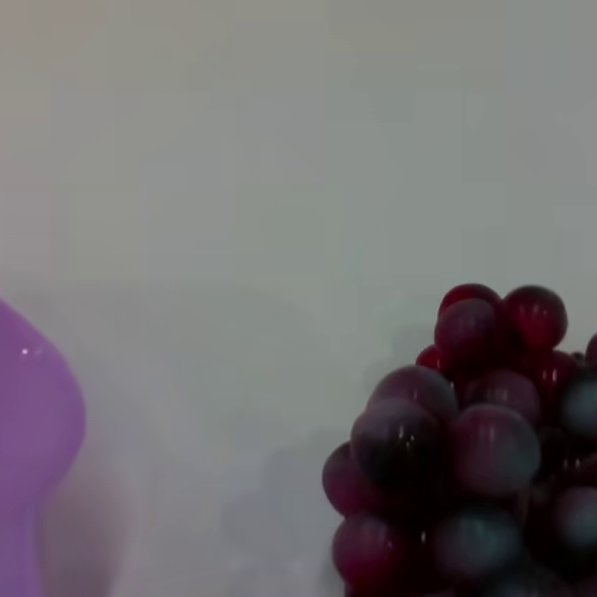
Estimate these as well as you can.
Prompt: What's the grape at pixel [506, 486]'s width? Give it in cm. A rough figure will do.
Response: approx. 2 cm

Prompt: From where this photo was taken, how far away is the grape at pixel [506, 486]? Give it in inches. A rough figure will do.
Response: approx. 7 in

